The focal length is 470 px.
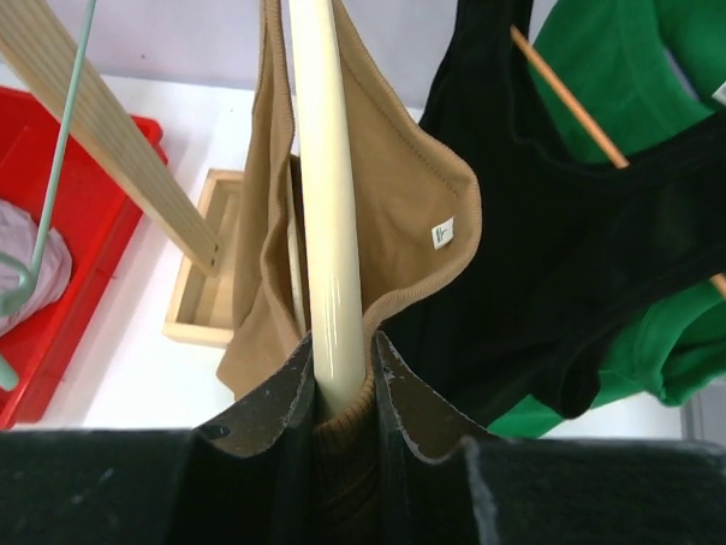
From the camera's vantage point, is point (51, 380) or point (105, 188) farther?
point (105, 188)

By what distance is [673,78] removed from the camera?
0.264 metres

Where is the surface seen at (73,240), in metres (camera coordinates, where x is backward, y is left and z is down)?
(-0.671, 0.418, -0.047)

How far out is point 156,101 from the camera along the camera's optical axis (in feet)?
2.511

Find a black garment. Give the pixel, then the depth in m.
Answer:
(552, 218), 0.297 m

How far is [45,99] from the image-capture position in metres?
0.314

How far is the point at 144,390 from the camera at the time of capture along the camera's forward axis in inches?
23.41

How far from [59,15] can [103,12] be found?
0.080 metres

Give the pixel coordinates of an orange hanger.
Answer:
(570, 98)

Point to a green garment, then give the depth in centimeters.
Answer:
[624, 61], 29.1 centimeters

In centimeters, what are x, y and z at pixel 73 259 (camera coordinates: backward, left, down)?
(-65.8, 41.0, -1.9)

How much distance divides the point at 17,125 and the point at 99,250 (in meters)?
0.330

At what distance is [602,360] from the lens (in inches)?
13.21

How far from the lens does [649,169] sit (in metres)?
0.229

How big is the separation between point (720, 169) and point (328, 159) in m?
0.183

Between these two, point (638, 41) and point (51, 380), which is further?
point (51, 380)

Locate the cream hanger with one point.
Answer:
(323, 158)

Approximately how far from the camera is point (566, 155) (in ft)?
0.928

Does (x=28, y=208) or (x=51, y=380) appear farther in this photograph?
(x=28, y=208)

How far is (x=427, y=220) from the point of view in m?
0.192

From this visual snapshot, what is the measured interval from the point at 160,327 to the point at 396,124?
54.2 centimetres
